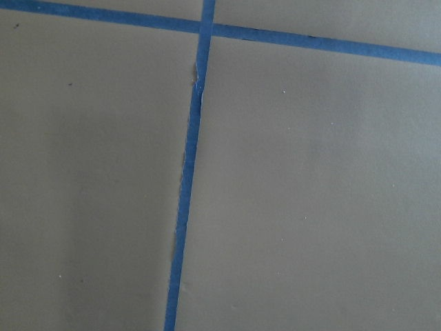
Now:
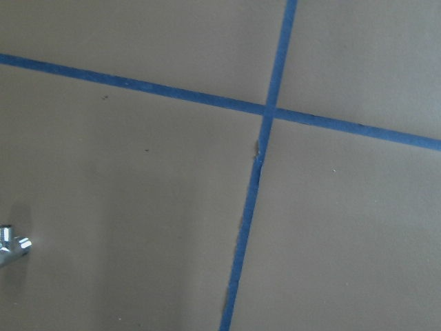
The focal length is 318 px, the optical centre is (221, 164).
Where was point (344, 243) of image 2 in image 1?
[300, 174]
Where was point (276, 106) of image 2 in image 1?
[213, 21]
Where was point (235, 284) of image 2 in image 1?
[183, 228]
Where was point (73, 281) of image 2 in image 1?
[5, 237]
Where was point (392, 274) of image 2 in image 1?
[355, 204]
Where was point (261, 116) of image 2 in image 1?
[197, 35]
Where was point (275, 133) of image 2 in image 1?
[214, 53]
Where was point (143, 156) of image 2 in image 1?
[67, 90]
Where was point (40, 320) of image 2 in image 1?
out of view
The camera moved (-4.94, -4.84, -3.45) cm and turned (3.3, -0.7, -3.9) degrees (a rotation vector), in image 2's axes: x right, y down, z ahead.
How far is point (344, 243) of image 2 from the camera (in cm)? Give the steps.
Same point in image 1: (300, 174)
Lens distortion: small
With the camera's turn undone = (300, 174) rotated by (-3.3, 0.7, 3.9) degrees = (303, 198)
Disparity in y = 198 − 243 = -45 px
Pixels from centre = 198 − 164 = 34 px
Depth = (focal length × move down − pixels from centre × move ahead) ÷ disparity = (318 × (-4.84) − 34 × (-3.45)) ÷ (-45) = (-1539.12 − (-117.3)) ÷ (-45) = -1421.82 ÷ (-45) = 31.6 cm
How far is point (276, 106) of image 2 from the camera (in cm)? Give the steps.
Same point in image 1: (213, 21)
Lens distortion: small
With the camera's turn undone = (213, 21) rotated by (-3.3, 0.7, 3.9) degrees = (226, 42)
Disparity in y = 42 − 106 = -64 px
Pixels from centre = 42 − 164 = -122 px
Depth = (focal length × move down − pixels from centre × move ahead) ÷ disparity = (318 × (-4.84) − (-122) × (-3.45)) ÷ (-64) = (-1539.12 − 420.9) ÷ (-64) = -1960.02 ÷ (-64) = 30.6 cm
